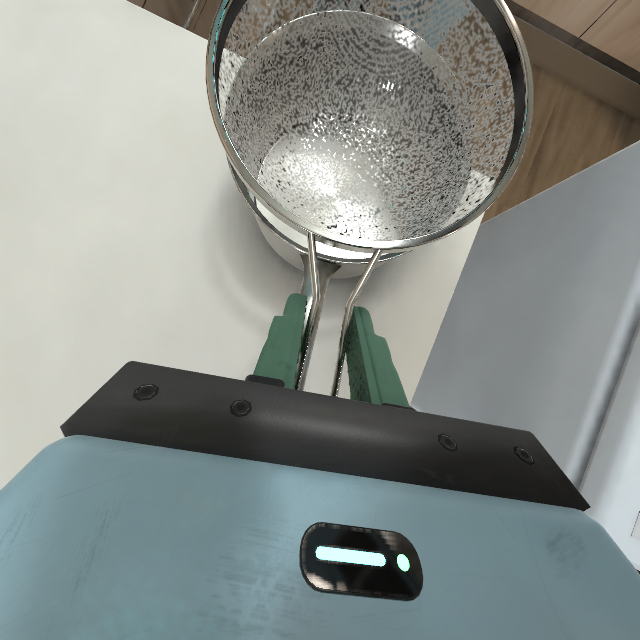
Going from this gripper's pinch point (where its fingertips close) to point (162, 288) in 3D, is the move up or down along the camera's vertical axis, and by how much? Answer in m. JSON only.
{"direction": "up", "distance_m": 0.028}

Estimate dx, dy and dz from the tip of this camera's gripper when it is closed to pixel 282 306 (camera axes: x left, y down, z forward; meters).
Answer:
(0.043, -0.011, 0.111)

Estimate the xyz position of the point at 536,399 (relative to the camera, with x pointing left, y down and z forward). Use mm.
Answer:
(-333, 122, 388)

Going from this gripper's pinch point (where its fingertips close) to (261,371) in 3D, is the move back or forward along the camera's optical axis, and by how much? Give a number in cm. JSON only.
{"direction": "back", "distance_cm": 6.7}

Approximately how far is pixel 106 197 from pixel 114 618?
328mm

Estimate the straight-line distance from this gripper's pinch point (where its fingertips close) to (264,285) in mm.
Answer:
130

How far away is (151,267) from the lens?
25.3 centimetres

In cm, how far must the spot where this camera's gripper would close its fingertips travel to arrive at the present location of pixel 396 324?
14.6

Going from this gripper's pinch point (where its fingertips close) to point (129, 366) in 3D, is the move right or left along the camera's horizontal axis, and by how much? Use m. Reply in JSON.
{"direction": "left", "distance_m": 0.049}

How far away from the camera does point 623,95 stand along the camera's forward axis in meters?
1.26

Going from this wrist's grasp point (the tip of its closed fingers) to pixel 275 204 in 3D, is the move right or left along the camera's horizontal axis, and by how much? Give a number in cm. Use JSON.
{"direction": "left", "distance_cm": 2.7}

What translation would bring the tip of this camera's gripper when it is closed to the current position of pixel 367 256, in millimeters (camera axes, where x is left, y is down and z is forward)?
(-46, -64, 114)

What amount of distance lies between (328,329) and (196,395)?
214 millimetres

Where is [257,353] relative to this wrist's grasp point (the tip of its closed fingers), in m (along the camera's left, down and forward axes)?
(0.069, 0.038, 0.109)

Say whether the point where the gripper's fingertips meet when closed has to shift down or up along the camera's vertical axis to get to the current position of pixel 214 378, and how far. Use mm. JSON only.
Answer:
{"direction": "down", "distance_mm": 18}

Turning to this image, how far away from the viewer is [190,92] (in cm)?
25.6

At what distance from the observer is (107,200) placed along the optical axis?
24.9 cm

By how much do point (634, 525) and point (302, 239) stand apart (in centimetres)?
45.9

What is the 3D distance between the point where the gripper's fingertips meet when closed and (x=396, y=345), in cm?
14.9

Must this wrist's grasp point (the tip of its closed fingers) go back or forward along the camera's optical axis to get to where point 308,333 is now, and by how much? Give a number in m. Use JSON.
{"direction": "back", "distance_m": 0.023}
